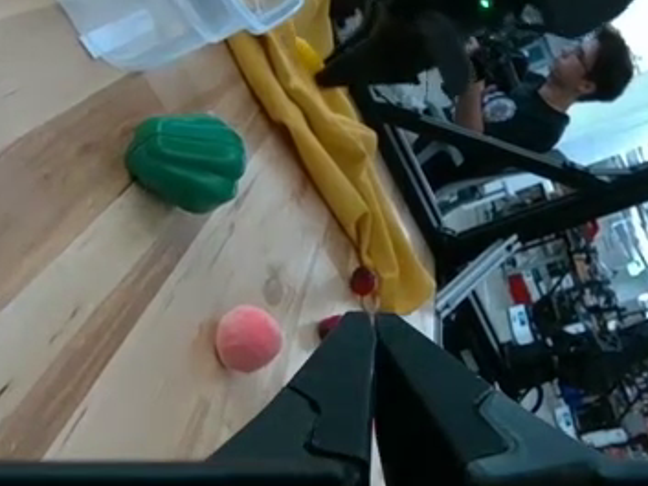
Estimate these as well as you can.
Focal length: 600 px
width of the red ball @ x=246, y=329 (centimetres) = 3.4
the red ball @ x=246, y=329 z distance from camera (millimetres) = 302
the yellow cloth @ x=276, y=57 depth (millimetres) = 476
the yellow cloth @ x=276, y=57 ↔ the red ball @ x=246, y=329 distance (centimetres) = 25.8
